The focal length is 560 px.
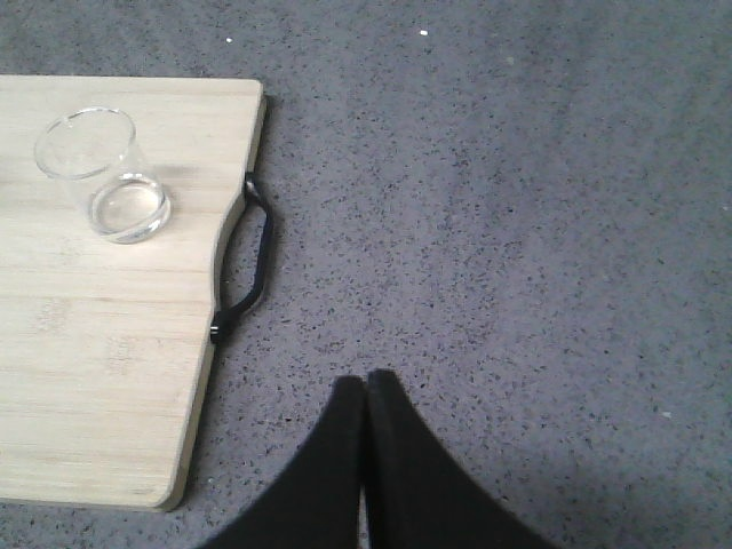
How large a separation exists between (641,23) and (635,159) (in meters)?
0.146

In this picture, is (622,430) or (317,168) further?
(317,168)

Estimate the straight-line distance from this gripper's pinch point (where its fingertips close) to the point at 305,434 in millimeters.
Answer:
171

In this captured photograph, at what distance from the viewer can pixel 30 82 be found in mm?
396

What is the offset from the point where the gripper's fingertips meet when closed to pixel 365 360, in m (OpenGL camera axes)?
(-0.003, -0.020, -0.180)

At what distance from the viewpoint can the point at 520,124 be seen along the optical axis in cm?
38.8

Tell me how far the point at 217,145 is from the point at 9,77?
17.2 cm

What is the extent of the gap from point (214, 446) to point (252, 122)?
0.205m

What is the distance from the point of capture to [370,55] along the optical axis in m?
0.431

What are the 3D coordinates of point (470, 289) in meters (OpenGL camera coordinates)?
(0.057, -0.016, -0.320)

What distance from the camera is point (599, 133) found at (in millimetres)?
382

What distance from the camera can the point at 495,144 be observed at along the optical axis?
0.379 meters

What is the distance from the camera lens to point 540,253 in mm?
332

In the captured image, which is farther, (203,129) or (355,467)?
(203,129)

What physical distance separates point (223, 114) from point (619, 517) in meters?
0.322

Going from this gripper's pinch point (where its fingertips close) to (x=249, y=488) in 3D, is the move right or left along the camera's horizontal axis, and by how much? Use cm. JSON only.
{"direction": "left", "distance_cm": 5.7}

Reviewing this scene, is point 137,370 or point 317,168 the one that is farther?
point 317,168

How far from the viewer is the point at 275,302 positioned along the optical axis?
0.318 meters

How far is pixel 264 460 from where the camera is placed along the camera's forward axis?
0.270 metres

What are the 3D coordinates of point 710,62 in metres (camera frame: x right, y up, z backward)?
(0.251, 0.148, -0.416)

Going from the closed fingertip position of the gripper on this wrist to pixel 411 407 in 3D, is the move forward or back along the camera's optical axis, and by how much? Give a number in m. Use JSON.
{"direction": "back", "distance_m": 0.019}

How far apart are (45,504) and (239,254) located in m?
0.156

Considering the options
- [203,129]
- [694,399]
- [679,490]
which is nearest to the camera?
[679,490]

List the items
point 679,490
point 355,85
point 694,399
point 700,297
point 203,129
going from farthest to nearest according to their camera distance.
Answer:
point 355,85 → point 203,129 → point 700,297 → point 694,399 → point 679,490

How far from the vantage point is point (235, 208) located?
0.338 meters

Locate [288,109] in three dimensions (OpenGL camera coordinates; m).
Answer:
(-0.058, 0.110, -0.402)

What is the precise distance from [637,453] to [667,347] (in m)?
0.062
